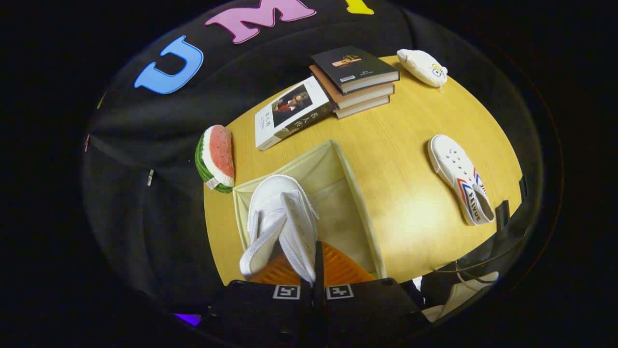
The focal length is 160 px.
Which is closest to the camera between the wooden bench near (410, 159) and the watermelon-slice toy near (217, 157)? the wooden bench
Of the two, the spot at pixel (281, 121) and the spot at pixel (397, 113), which is closest to the camera? the spot at pixel (397, 113)
Tell me if the spot at pixel (319, 61) is beyond 20 cm from the camera. Answer yes or no. yes
Is it the case that the spot at pixel (388, 108) lies farther from the camera than the spot at pixel (219, 101)? Answer yes or no. no
What depth would a depth sensor at the camera report for the spot at pixel (398, 85)? 36.7 cm
From this vantage point, how far off is the spot at pixel (409, 107)? 34.1 cm
Not the pixel distance, the real one: how far is the wooden bench near (410, 159) from the watermelon-slice toy near (217, 157)? 58.9 cm
